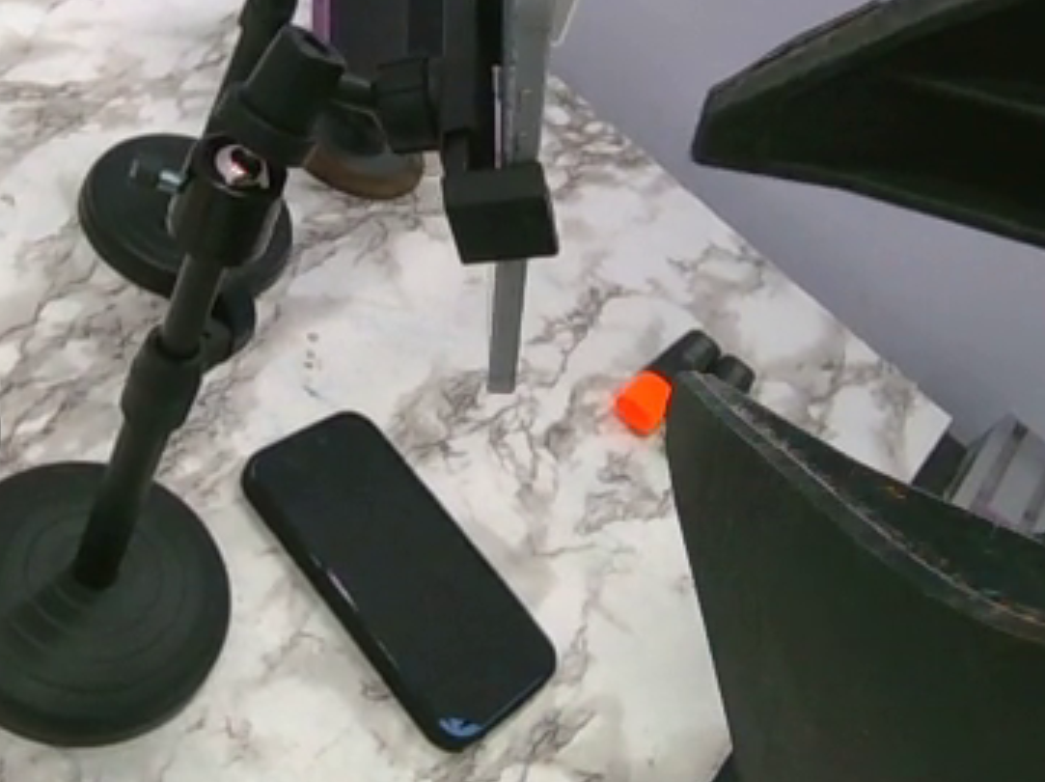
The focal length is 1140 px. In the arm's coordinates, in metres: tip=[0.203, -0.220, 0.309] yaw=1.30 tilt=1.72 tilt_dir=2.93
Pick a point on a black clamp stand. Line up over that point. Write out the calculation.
Black clamp stand: at (91, 621)
Spot straight below the gripper: below the image
Error right in the image: about 0.004 m
Error up in the image: about 0.123 m
Image right, in the arm's axes = (cos(yaw), sin(yaw)) = (cos(1.30), sin(1.30)) = (0.267, 0.964)
Image up, in the arm's axes = (-sin(yaw), cos(yaw)) = (-0.964, 0.267)
Move = error right * image right + error up * image up = 0.004 * (0.267, 0.964) + 0.123 * (-0.964, 0.267) = (-0.118, 0.037) m
Target = tip + move = (0.203, -0.220) + (-0.118, 0.037) = (0.085, -0.183) m
Distance to move = sqrt((-0.118)^2 + 0.037^2) = 0.124 m
Lined up before moving (within 0.02 m)? 0.124 >= 0.02, so no
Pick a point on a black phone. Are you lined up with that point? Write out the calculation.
Black phone: at (444, 632)
Spot straight below the gripper: below the image
Error right in the image: about 0.149 m
Error up in the image: about 0.152 m
Image right, in the arm's axes = (cos(yaw), sin(yaw)) = (cos(1.30), sin(1.30)) = (0.267, 0.964)
Image up, in the arm's axes = (-sin(yaw), cos(yaw)) = (-0.964, 0.267)
Move = error right * image right + error up * image up = 0.149 * (0.267, 0.964) + 0.152 * (-0.964, 0.267) = (-0.107, 0.184) m
Target = tip + move = (0.203, -0.220) + (-0.107, 0.184) = (0.096, -0.036) m
Distance to move = sqrt((-0.107)^2 + 0.184^2) = 0.213 m
Lined up (within 0.02 m)? 0.213 >= 0.02, so no
